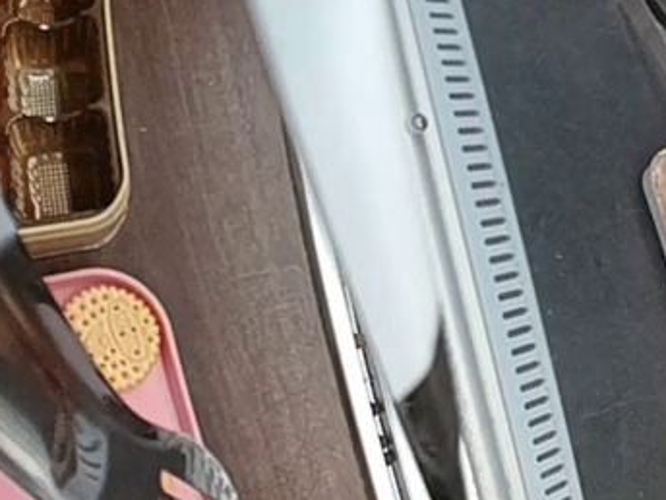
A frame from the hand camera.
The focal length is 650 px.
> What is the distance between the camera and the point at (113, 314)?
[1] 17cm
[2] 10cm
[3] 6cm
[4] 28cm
4
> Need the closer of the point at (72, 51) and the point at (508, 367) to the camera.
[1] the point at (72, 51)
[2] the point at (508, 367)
1
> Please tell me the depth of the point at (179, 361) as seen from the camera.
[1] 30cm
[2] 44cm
1
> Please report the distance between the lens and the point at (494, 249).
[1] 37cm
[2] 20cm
1
